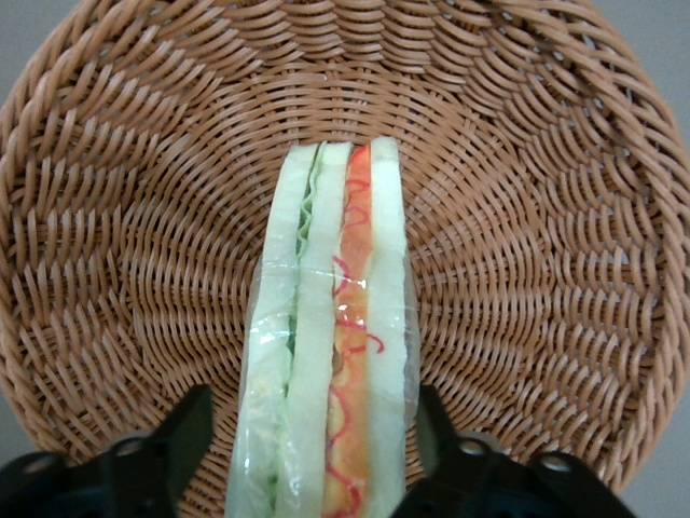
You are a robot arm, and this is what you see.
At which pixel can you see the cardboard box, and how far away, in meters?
The camera can't see the cardboard box from here.

Find the basket. Give the pixel, then the depth in meters.
column 130, row 216, 0.21 m

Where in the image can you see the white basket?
I can't answer that: there isn't a white basket in the photo.

